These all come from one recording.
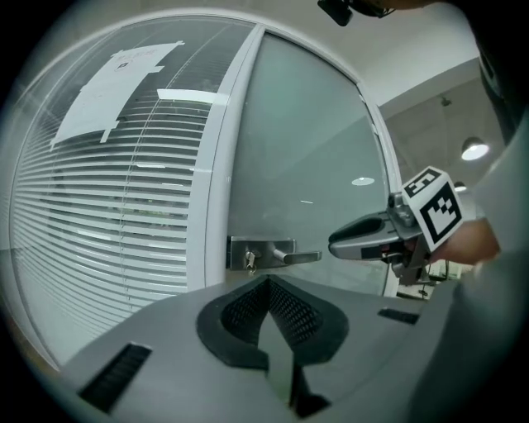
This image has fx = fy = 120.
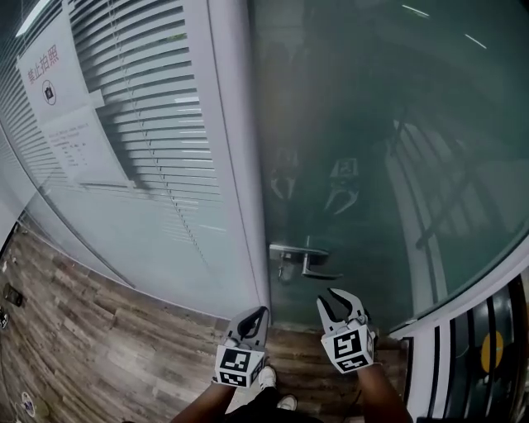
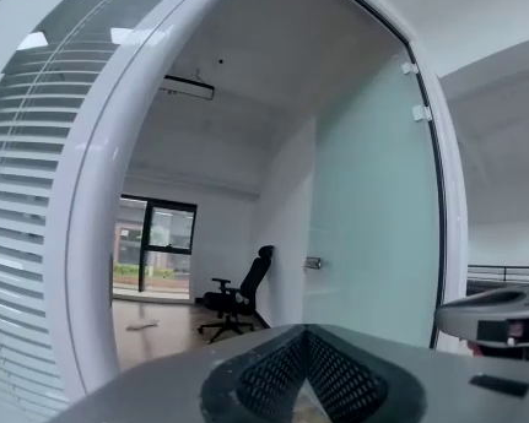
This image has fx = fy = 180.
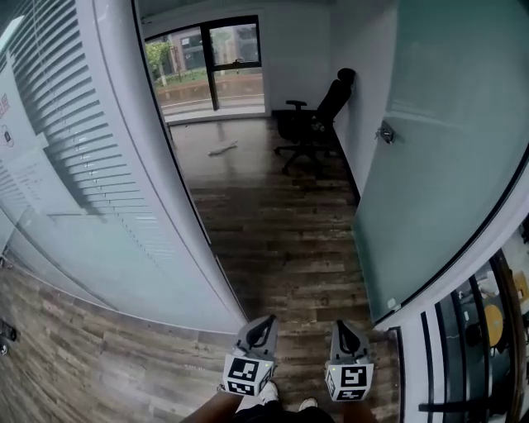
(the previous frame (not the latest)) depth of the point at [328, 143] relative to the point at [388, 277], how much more 71.6 centimetres
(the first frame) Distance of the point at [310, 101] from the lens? 38.6 centimetres
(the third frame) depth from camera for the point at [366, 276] 80.3 centimetres
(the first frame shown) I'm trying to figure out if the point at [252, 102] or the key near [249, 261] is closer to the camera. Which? the key near [249, 261]
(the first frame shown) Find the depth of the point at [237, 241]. 24.9 centimetres
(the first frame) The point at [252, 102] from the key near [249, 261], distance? 43.1 centimetres
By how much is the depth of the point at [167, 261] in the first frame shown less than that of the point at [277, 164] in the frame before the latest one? 244.9 centimetres
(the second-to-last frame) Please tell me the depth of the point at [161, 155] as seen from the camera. 316.2 centimetres
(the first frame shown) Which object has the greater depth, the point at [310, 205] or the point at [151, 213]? the point at [310, 205]
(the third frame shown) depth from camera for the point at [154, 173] 307.5 centimetres
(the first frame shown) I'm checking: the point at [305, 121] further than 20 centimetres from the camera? yes
